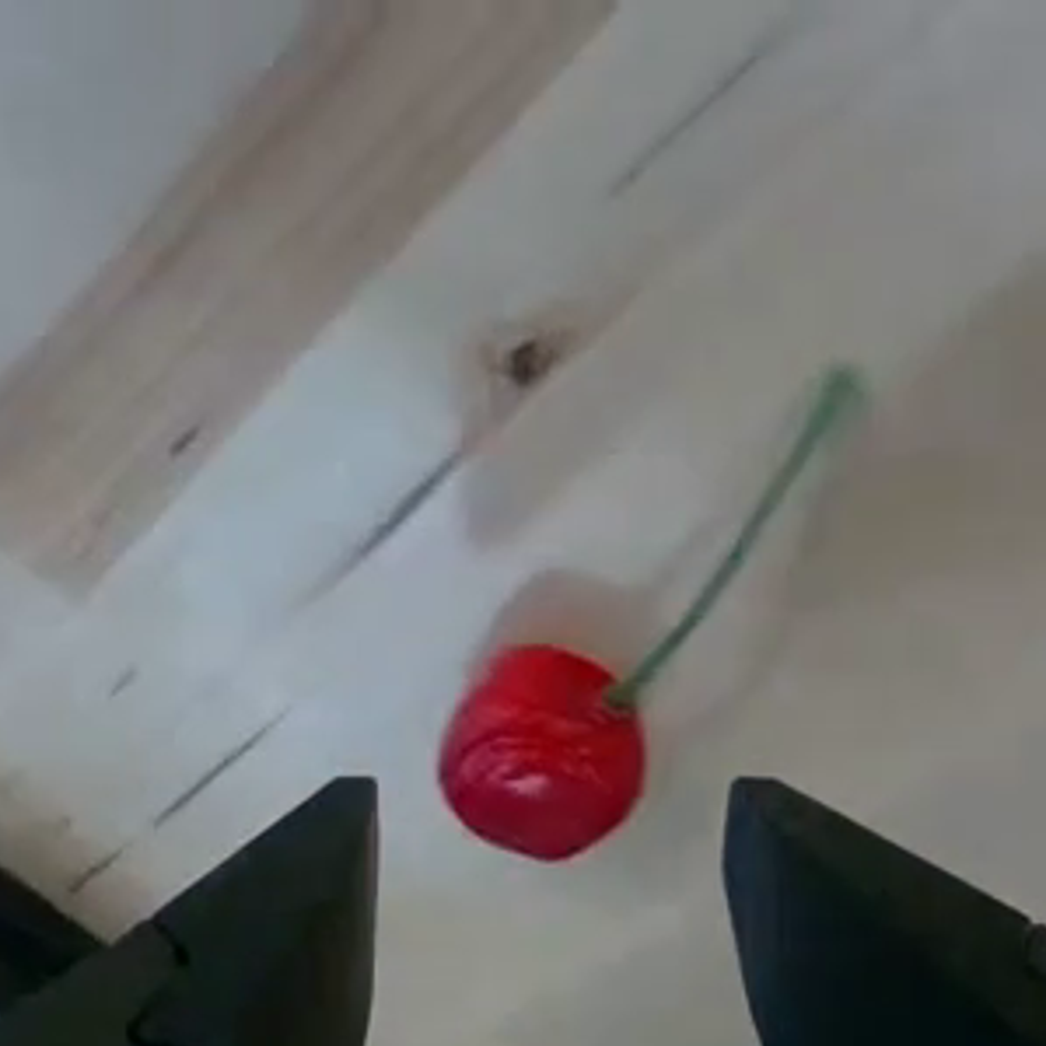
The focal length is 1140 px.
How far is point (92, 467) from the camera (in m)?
0.133
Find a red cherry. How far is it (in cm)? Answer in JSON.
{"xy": [543, 753], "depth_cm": 12.3}
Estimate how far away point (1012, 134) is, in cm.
10.0
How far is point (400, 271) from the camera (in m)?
0.115
